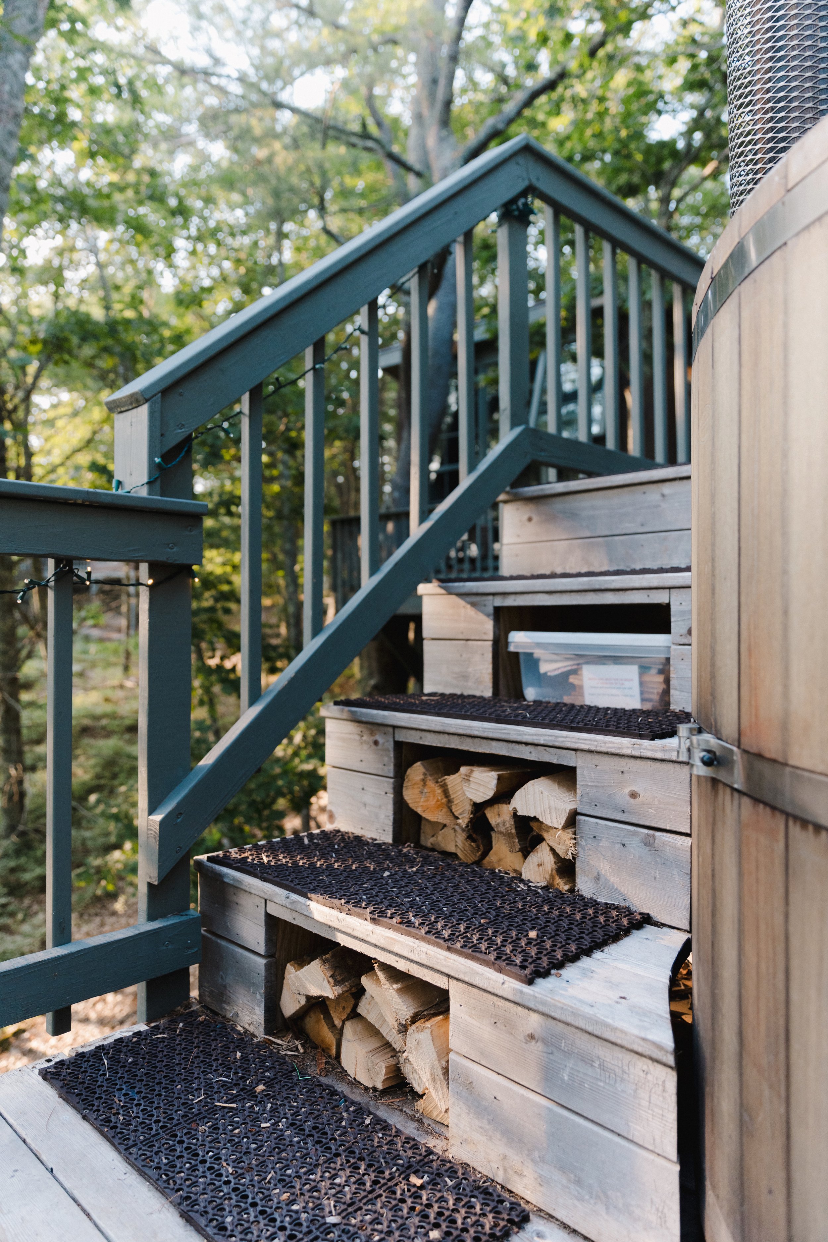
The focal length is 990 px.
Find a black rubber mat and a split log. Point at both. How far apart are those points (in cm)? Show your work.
Black rubber mat: pixel (441, 901), depth: about 166.4 cm
Split log: pixel (431, 1054), depth: about 155.3 cm
Offset in the image plane: about 21.2 cm
Depth offset = 166.4 - 155.3 = 11.1 cm
Straight-line distance = sqrt(offset in the image plane^2 + depth offset^2) = sqrt(21.2^2 + 11.1^2) = 23.9 cm
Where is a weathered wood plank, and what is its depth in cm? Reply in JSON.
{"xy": [515, 733], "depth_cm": 179.4}
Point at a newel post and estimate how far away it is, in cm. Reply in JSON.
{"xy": [160, 678], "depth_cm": 177.1}
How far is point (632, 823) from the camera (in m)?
1.630
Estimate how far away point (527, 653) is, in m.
2.236
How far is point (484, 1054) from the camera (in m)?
1.424
